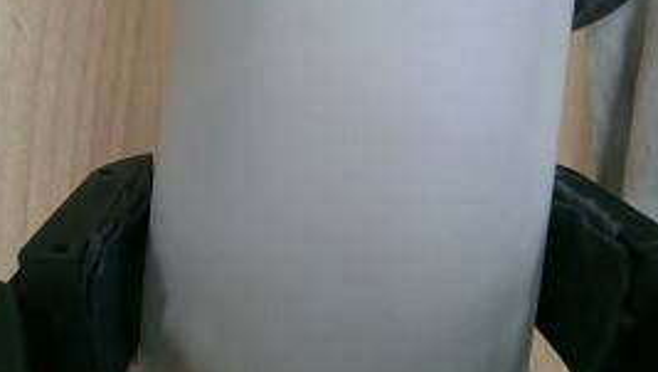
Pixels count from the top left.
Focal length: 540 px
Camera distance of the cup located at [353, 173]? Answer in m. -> 0.06 m
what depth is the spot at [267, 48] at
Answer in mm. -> 60 mm
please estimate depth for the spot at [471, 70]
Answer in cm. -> 6 cm
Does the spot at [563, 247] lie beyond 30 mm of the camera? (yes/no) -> yes
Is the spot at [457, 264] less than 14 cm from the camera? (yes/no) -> yes
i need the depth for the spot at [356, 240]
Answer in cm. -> 6 cm
